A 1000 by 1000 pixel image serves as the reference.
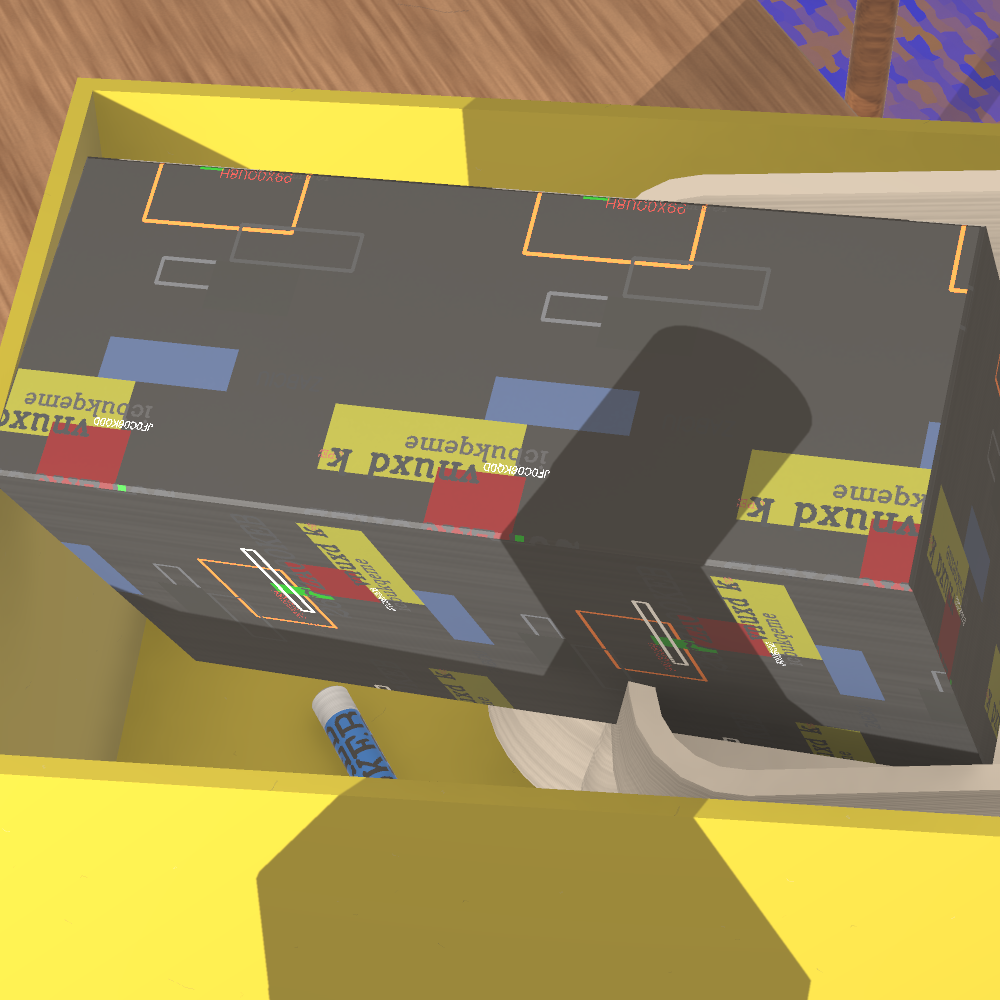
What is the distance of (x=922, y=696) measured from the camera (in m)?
0.47

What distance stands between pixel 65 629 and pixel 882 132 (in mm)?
222

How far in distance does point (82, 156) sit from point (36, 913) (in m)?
0.18

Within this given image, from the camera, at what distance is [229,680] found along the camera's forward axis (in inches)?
27.93

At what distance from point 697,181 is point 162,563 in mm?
141

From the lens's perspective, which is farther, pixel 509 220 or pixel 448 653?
pixel 448 653

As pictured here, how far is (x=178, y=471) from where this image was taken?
0.47 metres

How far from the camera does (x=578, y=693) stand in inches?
20.67

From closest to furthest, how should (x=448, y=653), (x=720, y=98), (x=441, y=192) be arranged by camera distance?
(x=441, y=192) < (x=448, y=653) < (x=720, y=98)

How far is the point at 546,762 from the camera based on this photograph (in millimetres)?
642

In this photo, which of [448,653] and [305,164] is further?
[305,164]

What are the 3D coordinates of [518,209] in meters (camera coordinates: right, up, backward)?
(0.003, 0.052, -0.473)

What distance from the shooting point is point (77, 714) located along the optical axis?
2.093 feet

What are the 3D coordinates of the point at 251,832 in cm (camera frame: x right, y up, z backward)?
(-4.6, -6.2, -49.0)

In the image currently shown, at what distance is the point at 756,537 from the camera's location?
43.4 cm

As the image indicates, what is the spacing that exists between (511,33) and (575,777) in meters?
0.35

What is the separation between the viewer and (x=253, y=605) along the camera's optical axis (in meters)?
0.52
